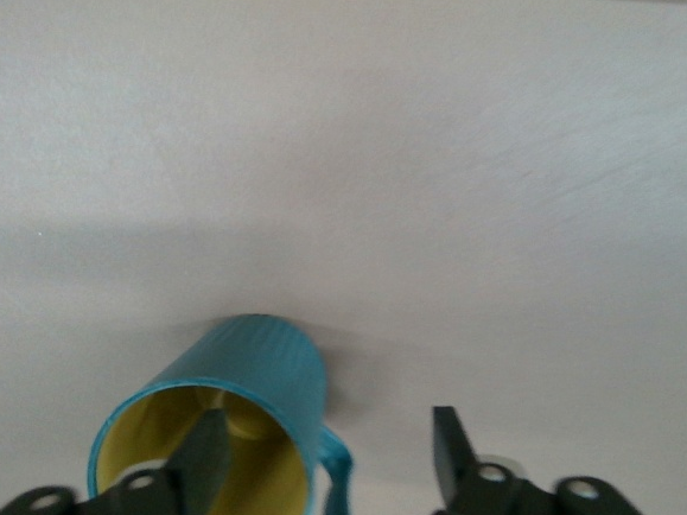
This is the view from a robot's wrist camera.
What distance is the spot at pixel (247, 56) from the camera at?
[1] 239mm
[2] 393mm
1
The spot at pixel (649, 479): more than 600mm from the lens or not?
[1] No
[2] Yes
1
Give me the direct distance from the spot at pixel (247, 56) to the spot at pixel (75, 159).
[1] 109mm
[2] 50mm
1
Based on this photo, what's the distance between the spot at pixel (309, 301) and the spot at pixel (560, 338)?
[1] 312mm
[2] 142mm
[3] 686mm
2
Please report the distance between the lens and the spot at pixel (560, 338).
[1] 253mm
[2] 60mm
[3] 124mm
1
What's the depth to the spot at pixel (309, 301)?
[1] 255mm
[2] 373mm
1
What's the distance between the spot at pixel (195, 214) and the spot at pixel (596, 313)?
[1] 228mm
[2] 114mm
1
